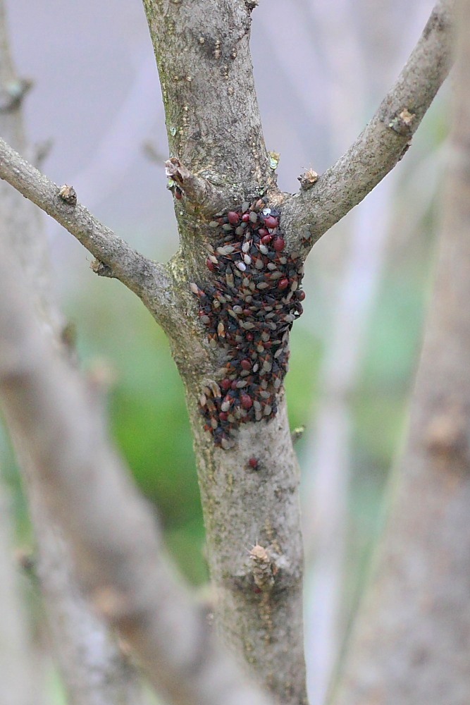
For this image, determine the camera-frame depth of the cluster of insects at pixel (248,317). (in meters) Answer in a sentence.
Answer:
The depth of the cluster of insects at pixel (248,317) is 0.393 meters.
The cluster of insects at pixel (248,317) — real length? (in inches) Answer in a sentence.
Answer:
The span of the cluster of insects at pixel (248,317) along its longest direction is 3.2 inches.
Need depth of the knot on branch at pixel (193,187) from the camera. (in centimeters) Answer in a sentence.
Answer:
Looking through the camera, the knot on branch at pixel (193,187) is about 37.5 centimeters away.
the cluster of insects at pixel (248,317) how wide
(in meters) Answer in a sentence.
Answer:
In reality, the cluster of insects at pixel (248,317) is 0.031 meters wide.
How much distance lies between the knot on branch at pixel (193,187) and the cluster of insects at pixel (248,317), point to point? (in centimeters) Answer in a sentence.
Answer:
From the knot on branch at pixel (193,187) to the cluster of insects at pixel (248,317) it is 4.7 centimeters.
